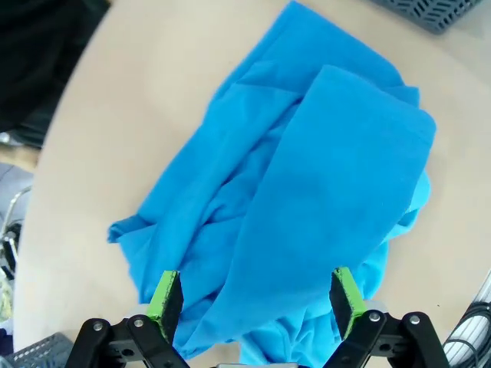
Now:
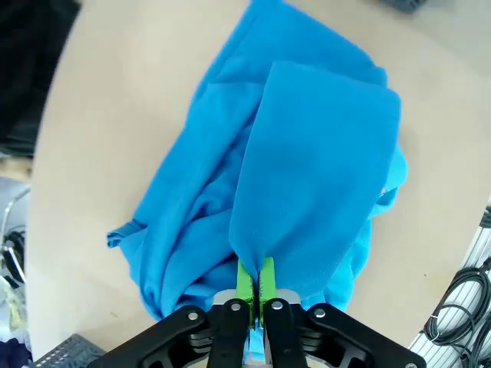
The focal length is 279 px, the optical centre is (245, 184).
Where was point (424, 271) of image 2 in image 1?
[437, 301]
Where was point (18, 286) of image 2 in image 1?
[13, 278]
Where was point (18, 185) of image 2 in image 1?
[27, 176]
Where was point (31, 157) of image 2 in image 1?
[40, 148]
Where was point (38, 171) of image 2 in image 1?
[47, 158]
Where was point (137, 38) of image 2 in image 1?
[165, 34]
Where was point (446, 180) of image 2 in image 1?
[467, 207]
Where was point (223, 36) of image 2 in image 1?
[253, 40]
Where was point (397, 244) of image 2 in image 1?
[412, 271]
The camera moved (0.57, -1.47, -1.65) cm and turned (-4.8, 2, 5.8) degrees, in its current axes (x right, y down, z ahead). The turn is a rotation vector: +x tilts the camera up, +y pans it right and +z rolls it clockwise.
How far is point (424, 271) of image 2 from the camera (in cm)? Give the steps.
Match in image 1: (437, 301)
Lens distortion: too large to triangulate
Estimated depth ~ 28.1 cm
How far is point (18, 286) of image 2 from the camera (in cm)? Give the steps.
Match in image 1: (13, 278)
Lens distortion: too large to triangulate
Estimated depth ~ 141.1 cm
